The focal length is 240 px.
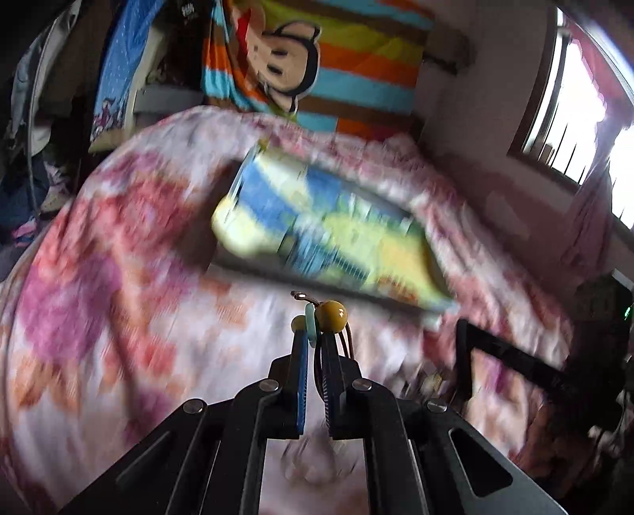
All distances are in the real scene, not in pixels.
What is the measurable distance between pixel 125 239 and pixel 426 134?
2075 mm

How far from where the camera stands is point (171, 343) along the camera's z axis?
154mm

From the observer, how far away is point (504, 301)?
430 mm

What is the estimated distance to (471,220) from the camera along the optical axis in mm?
951

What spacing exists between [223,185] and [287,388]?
1.022ft

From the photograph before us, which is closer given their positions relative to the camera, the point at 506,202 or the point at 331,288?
the point at 331,288

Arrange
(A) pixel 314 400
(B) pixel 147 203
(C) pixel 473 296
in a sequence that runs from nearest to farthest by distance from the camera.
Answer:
(A) pixel 314 400
(B) pixel 147 203
(C) pixel 473 296

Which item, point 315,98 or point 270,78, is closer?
point 270,78

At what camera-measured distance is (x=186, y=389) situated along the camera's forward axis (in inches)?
5.49

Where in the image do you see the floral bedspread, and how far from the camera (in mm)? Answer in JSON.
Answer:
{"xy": [119, 246], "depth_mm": 193}

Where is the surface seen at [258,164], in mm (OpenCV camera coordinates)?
(-88, -180, 357)

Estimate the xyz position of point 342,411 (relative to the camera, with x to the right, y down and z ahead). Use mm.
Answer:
(9, 43, 68)

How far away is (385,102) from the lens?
130.2 cm

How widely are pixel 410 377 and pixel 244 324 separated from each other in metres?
0.172

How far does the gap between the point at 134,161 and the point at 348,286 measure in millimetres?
384

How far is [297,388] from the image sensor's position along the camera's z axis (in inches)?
2.93

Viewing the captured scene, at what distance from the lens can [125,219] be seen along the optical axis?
0.227 metres

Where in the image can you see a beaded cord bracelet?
(323, 317)

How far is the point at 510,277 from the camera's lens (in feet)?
2.134
